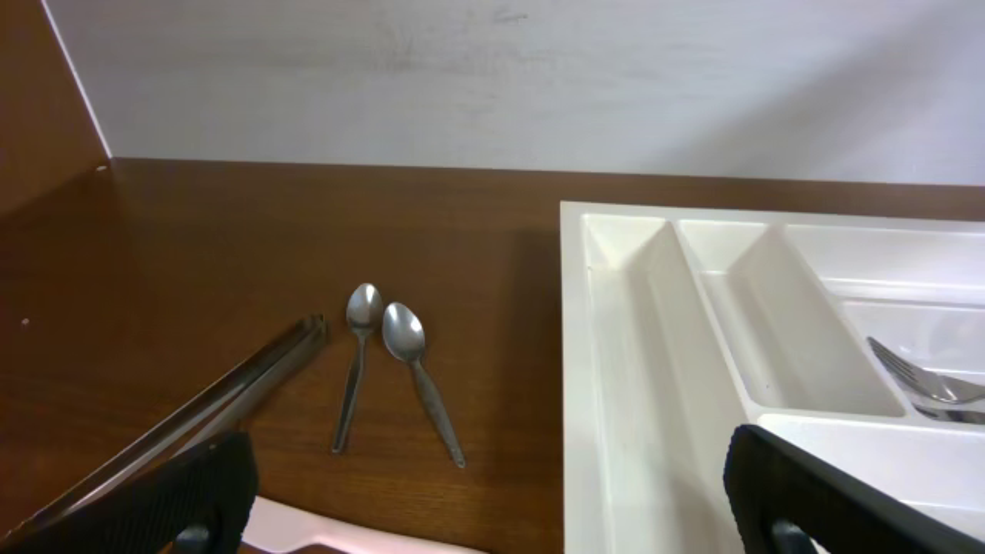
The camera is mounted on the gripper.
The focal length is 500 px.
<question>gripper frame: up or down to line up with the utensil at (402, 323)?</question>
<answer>down</answer>
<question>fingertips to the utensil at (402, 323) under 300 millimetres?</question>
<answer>yes</answer>
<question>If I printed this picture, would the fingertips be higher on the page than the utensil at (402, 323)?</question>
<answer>no</answer>
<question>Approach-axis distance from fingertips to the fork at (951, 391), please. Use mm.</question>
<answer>186</answer>
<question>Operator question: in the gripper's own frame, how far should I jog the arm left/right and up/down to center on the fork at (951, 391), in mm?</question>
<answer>right: 297 and down: 135</answer>
